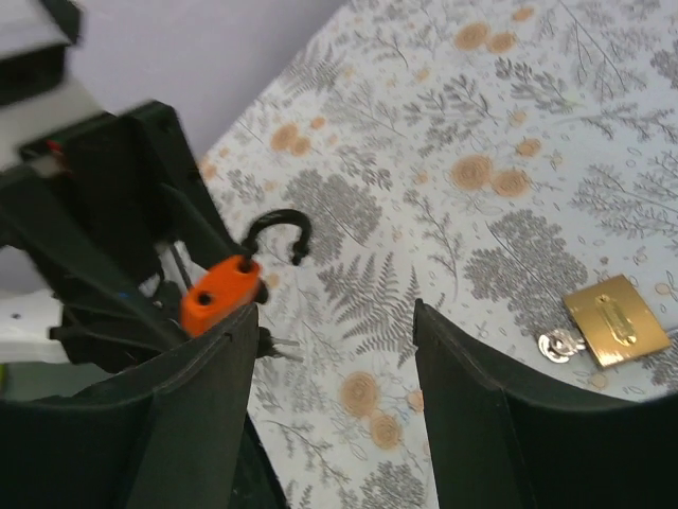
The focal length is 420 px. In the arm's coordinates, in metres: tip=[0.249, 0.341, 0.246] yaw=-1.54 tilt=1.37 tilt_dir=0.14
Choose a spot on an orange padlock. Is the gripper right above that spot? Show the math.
Orange padlock: pixel (229, 286)
Spot straight below the gripper: (485, 397)
Offset right in the picture ≈ -0.067 m
Offset up in the picture ≈ 0.029 m
Picture right, in the arm's axes = (cos(yaw), sin(yaw)) = (cos(-1.54), sin(-1.54)) = (0.031, -1.000)
Picture up, in the arm's axes = (-sin(yaw), cos(yaw)) = (1.000, 0.031)
Move = offset right × picture right + offset up × picture up = -0.067 × (0.031, -1.000) + 0.029 × (1.000, 0.031) = (0.027, 0.068) m
Goal = tip + move = (0.249, 0.341) + (0.027, 0.068) = (0.276, 0.409) m
Length of the move = √(0.027² + 0.068²) = 0.073 m
Lined up (within 0.02 m)? 0.073 ≥ 0.02, so no
